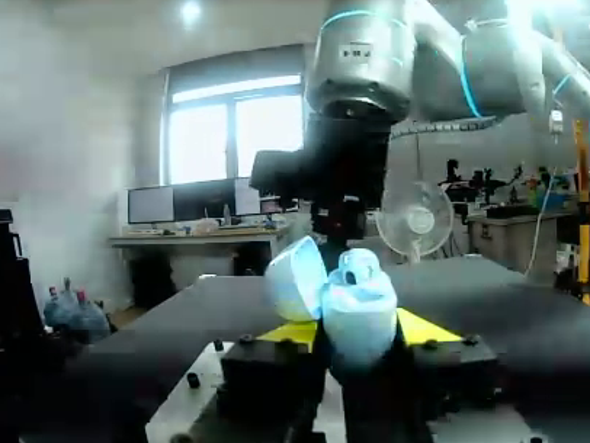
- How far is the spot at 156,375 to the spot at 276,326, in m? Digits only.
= 0.188
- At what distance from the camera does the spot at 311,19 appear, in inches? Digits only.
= 90.8
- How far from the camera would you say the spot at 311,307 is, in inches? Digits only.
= 4.3
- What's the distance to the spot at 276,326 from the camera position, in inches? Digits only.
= 16.3
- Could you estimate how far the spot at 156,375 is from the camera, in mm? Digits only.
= 280
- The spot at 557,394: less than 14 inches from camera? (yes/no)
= yes
